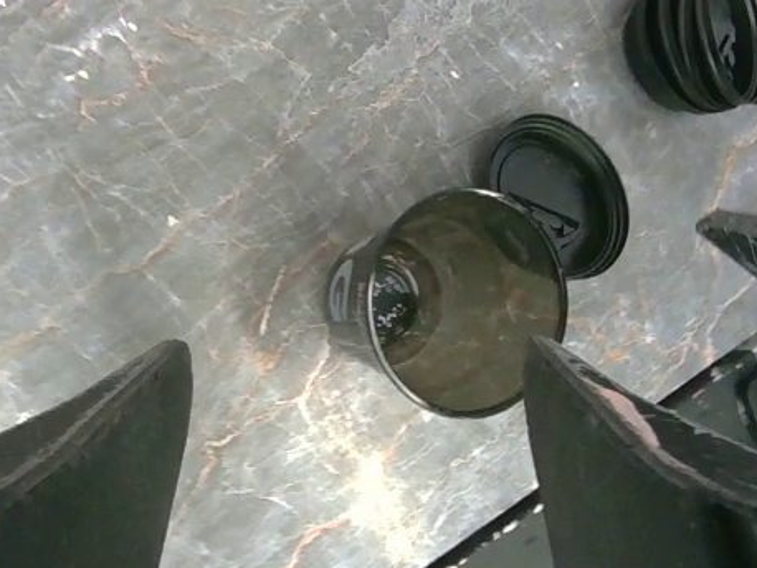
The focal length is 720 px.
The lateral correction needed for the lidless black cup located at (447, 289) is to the right.
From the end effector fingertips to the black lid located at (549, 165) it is 10.8 in.
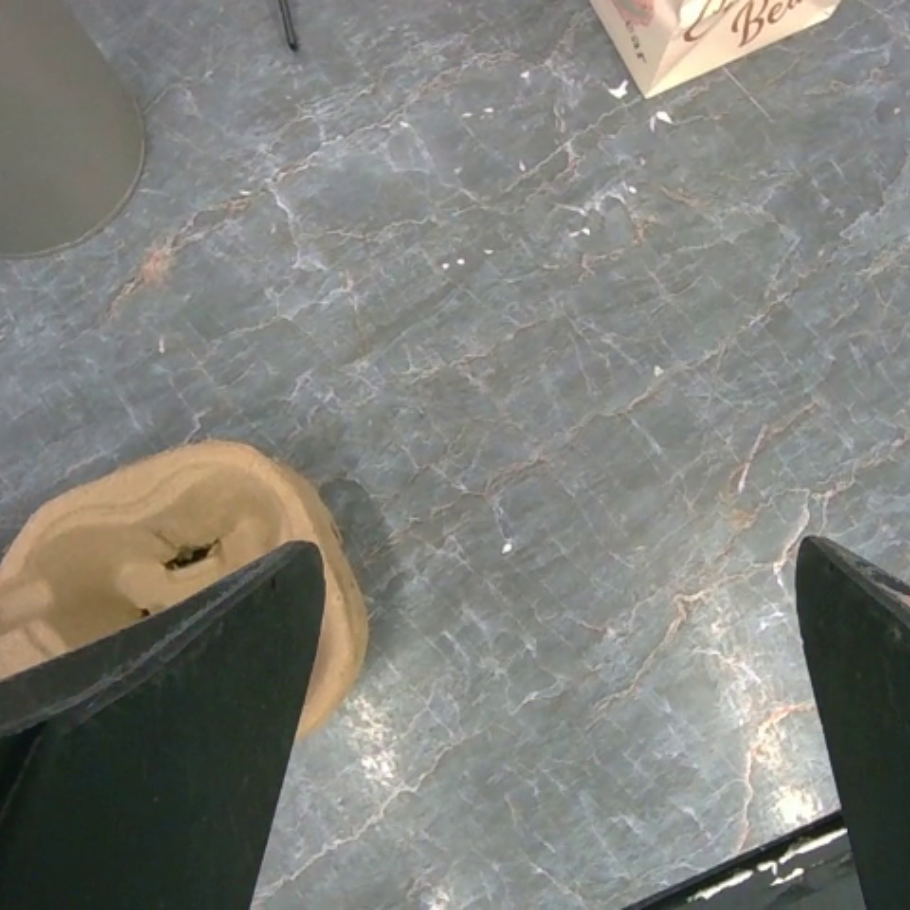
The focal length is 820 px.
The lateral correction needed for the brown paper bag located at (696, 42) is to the right.
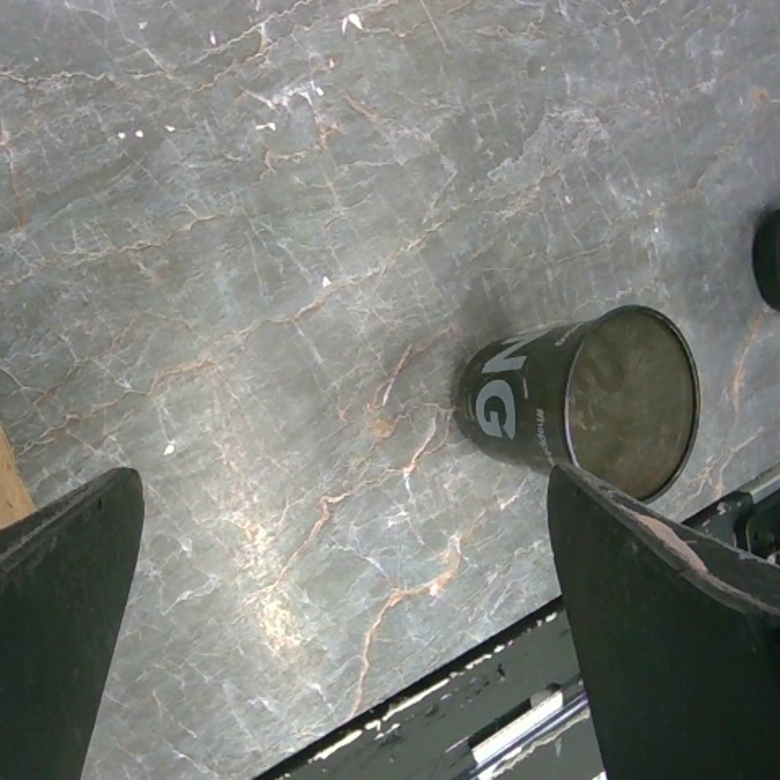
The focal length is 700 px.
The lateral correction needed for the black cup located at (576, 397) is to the right.
